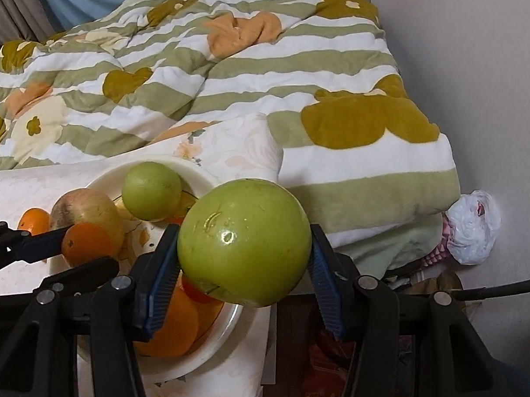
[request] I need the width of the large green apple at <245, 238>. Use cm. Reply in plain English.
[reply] The real-world width of the large green apple at <245, 238> is close to 5.1 cm.
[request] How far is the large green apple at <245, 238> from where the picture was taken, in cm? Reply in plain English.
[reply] The distance between the lens and the large green apple at <245, 238> is 8.9 cm.
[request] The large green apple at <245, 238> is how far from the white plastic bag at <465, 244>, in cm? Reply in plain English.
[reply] A straight line from the white plastic bag at <465, 244> to the large green apple at <245, 238> would be 56.4 cm long.
